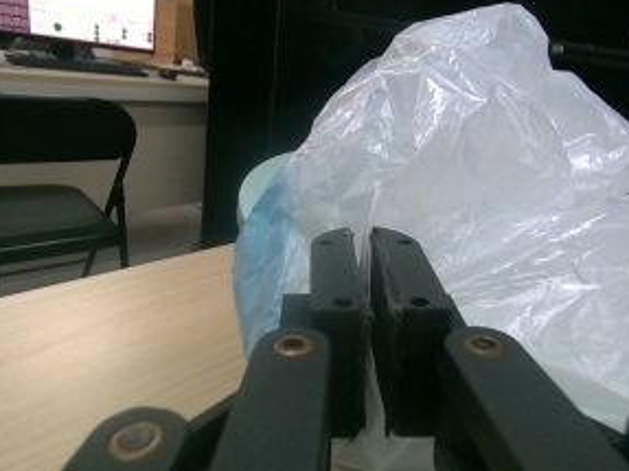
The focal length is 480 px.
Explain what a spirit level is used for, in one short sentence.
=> A spirit level is used to check whether a surface is perfectly horizontal or vertical.
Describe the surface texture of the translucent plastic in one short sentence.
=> It is crinkled and shiny, with many wrinkles.
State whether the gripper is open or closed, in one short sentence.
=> The gripper is nearly closed, with its fingers close together.
Is the spot at pixel 165,110 more distant from the camera than 3m?
=> no
Of the bag at 509,174 and the spot at pixel 84,132, which lies nearer to the camera?
=> the bag at 509,174
Determine the distance from the spot at pixel 229,296 to the bag at 509,174.
=> 0.487m
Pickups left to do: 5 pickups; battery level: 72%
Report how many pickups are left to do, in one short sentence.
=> There are 5 pickups left to do.
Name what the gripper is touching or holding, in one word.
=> Bag
